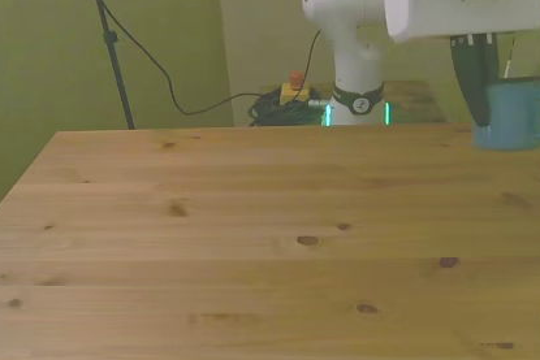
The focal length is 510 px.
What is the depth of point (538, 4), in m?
0.58
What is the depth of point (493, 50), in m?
0.57
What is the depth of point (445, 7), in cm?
53.6
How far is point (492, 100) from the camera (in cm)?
56.5
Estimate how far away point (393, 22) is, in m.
0.53
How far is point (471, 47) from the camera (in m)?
0.56
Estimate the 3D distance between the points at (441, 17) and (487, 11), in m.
0.06
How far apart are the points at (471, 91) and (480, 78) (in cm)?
1.7
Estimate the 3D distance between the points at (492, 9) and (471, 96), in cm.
9.7
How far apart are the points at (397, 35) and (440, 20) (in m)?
0.05
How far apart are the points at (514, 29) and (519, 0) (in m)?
0.04
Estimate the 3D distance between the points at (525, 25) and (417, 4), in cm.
15.0
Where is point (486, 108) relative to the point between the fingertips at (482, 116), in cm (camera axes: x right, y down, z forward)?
0.0, -0.7, -1.2
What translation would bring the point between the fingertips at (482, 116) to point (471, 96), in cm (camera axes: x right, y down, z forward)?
-1.4, -2.1, -0.6
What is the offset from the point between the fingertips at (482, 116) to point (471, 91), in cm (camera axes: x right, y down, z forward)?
-1.5, -2.7, -0.8
